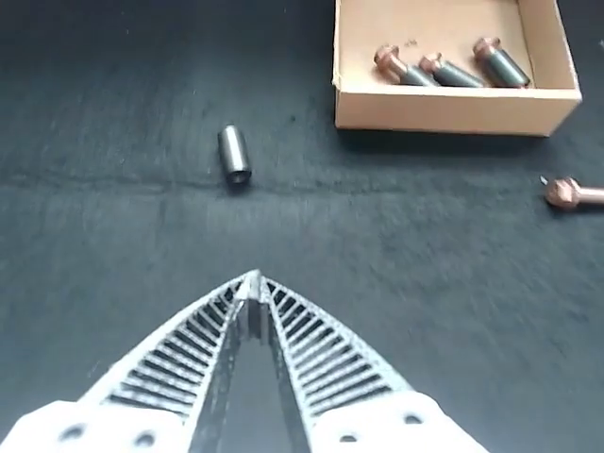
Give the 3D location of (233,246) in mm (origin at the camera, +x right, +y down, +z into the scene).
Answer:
(-42, 12, 260)

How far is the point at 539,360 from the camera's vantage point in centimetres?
23.6

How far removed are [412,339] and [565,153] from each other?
0.561ft

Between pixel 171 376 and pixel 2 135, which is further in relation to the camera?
pixel 2 135

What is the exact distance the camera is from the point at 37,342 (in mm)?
237

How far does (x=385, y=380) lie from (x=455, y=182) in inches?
8.65

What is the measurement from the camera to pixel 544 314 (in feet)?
0.809

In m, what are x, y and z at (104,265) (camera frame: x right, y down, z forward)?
(-0.118, 0.023, 0.255)

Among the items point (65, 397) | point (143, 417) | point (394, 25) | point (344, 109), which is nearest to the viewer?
point (143, 417)

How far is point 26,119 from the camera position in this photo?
11.75 inches

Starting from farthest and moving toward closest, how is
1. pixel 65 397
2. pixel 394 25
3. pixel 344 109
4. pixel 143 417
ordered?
pixel 394 25
pixel 344 109
pixel 65 397
pixel 143 417

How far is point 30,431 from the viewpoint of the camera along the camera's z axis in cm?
7.1

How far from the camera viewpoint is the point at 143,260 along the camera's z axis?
25.6cm

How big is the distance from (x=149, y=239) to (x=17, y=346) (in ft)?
0.297

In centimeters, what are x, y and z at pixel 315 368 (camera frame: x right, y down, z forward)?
(0.3, 3.0, 9.2)

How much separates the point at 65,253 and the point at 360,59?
24.2 centimetres

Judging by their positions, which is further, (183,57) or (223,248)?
(183,57)

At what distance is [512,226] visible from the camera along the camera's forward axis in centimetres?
26.9

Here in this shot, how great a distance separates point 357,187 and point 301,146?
48mm

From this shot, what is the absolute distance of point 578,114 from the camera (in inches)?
12.03

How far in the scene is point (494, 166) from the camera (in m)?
0.286

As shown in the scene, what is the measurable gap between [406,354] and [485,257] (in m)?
0.079
